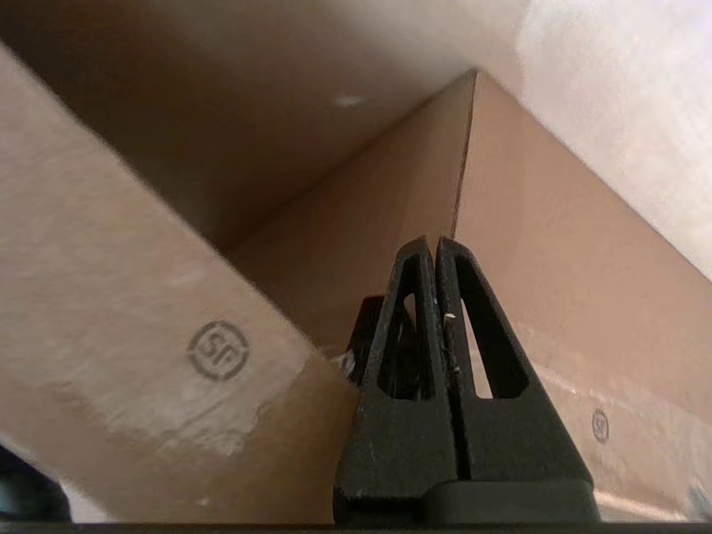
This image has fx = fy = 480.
Check whether the distance from the camera to the surface at 370,80 exceeds 9.5 centimetres. (yes/no)
Yes
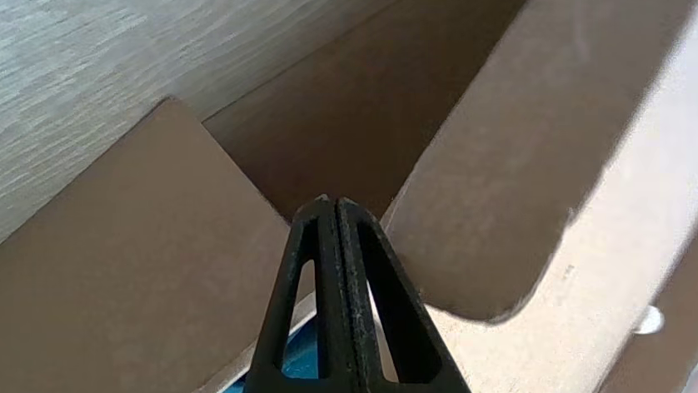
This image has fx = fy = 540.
Check whether the distance from the camera to the surface at 64,385 exceeds 41 centimetres. (yes/no)
No
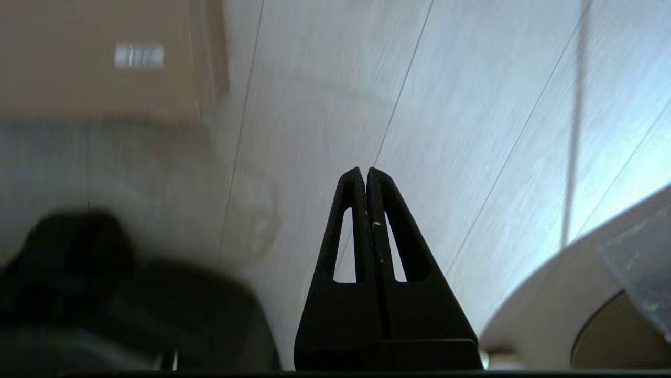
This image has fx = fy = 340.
Check whether the distance from the camera to the surface at 251,267 exceeds 20 centimetres. (yes/no)
Yes
